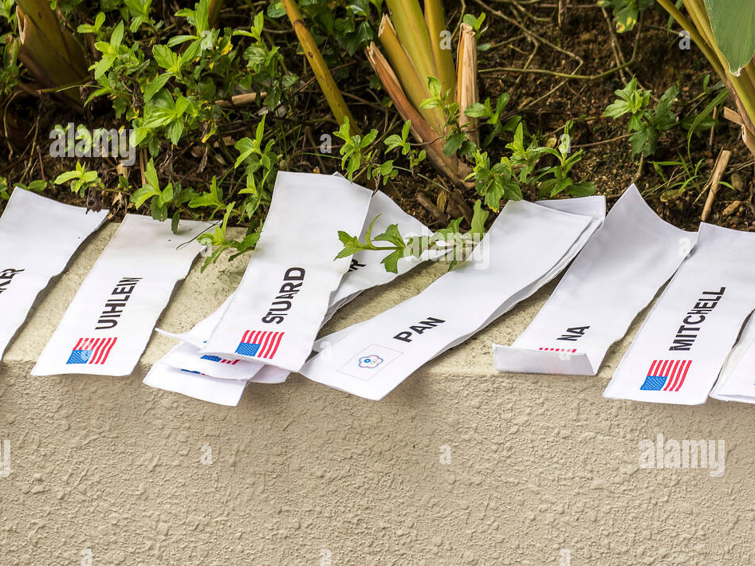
Q: Which one's further back, the point at (45, 210) or the point at (358, 522)?
A) the point at (358, 522) B) the point at (45, 210)
A: B) the point at (45, 210)
Q: 80 centimetres — is the folded white name bib at (450, 303) closer than that to the camera?
A) No B) Yes
A: A) No
Q: From where this photo was taken, how far away is the point at (365, 262)?
A) 80 centimetres B) 168 centimetres
A: B) 168 centimetres
Q: What's the as-the-crow-flies distance from the folded white name bib at (450, 303) to the point at (45, 210)?
A) 111 centimetres B) 55 centimetres
A: B) 55 centimetres
